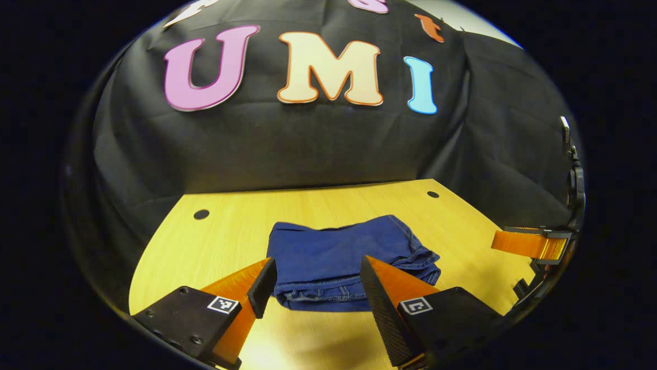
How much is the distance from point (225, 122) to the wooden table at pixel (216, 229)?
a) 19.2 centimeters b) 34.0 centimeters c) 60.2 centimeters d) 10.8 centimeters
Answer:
b
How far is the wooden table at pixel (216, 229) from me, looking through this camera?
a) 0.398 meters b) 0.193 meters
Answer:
a
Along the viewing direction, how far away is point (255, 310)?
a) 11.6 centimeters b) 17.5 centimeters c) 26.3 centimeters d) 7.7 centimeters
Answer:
d
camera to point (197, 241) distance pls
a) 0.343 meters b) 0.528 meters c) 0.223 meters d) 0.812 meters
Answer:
a
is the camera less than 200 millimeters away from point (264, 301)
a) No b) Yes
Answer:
b
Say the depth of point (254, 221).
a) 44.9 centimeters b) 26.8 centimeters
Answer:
a
